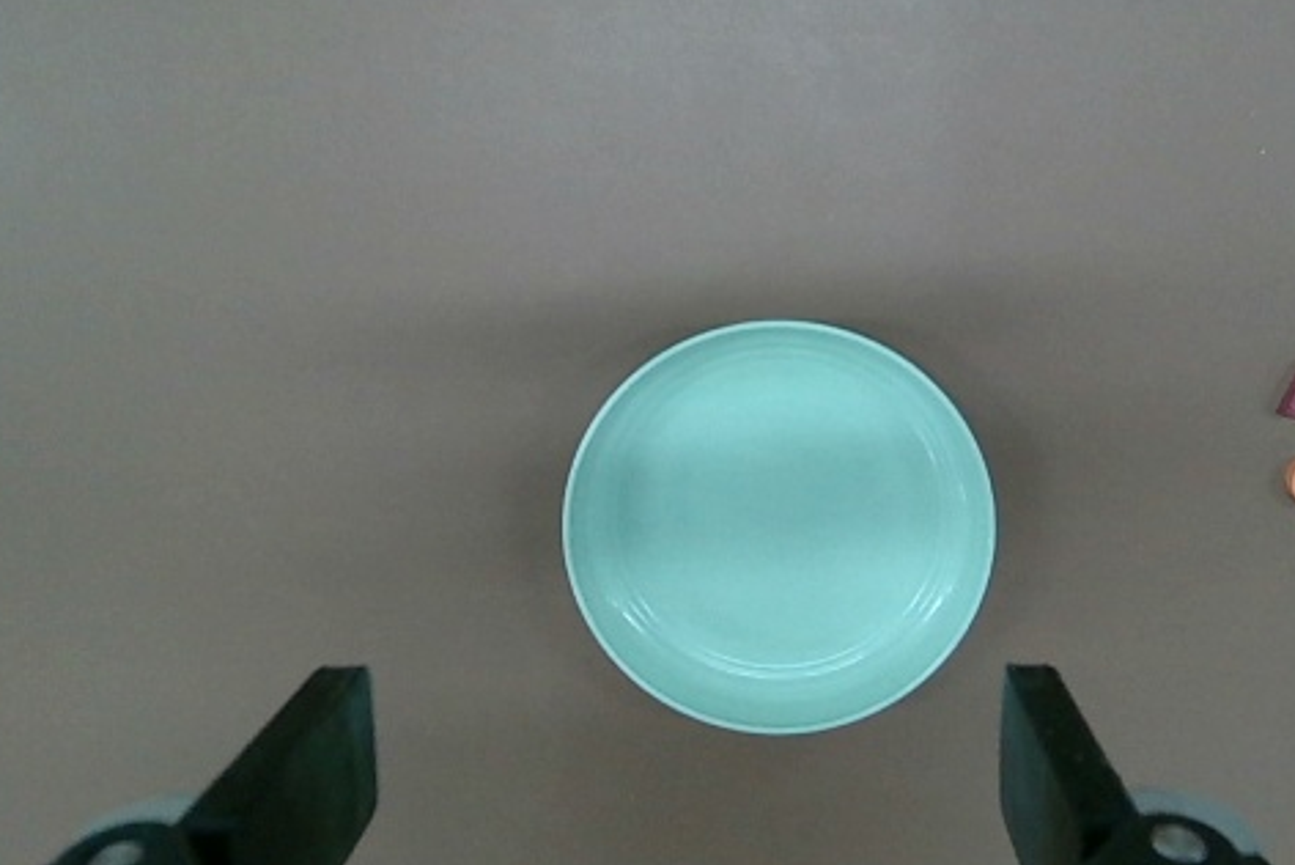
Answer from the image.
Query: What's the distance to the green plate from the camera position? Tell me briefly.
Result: The green plate is at a depth of 50.2 centimetres.
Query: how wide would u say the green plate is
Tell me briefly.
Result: The real width of the green plate is roughly 19.5 centimetres.
